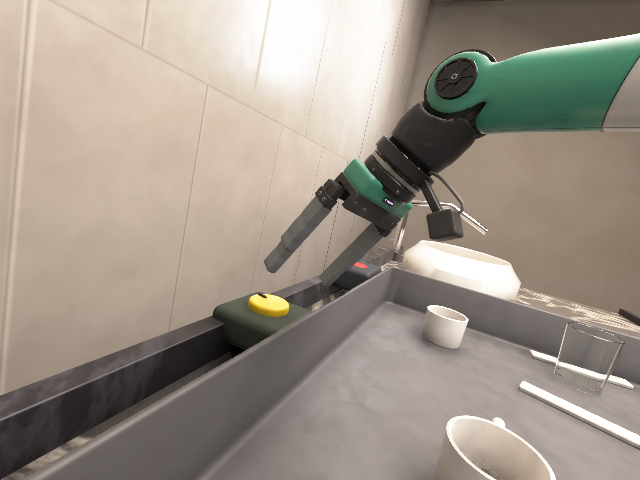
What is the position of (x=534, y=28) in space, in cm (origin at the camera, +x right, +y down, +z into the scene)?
(130.5, -128.7, 201.3)

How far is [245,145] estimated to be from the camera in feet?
2.879

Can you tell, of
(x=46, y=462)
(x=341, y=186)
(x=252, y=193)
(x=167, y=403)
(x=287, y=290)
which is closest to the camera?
(x=167, y=403)

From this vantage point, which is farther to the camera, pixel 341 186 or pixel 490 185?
pixel 490 185

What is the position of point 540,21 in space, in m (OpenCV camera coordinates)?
(1.333, -1.321, 2.000)

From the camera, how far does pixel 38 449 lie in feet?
0.738

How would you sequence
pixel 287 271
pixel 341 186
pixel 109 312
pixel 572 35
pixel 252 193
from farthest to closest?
1. pixel 572 35
2. pixel 287 271
3. pixel 252 193
4. pixel 109 312
5. pixel 341 186

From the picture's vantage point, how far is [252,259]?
105.0 cm

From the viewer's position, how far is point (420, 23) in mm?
2155

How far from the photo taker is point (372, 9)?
1.402 metres

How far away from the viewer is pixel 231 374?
233mm

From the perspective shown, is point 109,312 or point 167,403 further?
point 109,312

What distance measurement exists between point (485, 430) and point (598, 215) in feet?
7.407

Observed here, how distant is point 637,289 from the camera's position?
188.6cm

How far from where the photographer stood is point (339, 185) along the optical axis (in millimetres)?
331

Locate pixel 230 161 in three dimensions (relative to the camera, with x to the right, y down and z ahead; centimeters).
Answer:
(-22.7, -19.9, 84.0)

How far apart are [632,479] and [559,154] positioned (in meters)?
2.156

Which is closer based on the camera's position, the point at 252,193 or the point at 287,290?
the point at 287,290

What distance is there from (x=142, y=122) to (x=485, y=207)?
2.107 meters

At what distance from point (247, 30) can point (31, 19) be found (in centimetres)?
45.5

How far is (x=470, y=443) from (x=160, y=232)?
65.4cm

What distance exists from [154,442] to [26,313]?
49.0 centimetres

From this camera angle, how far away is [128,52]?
1.796 ft
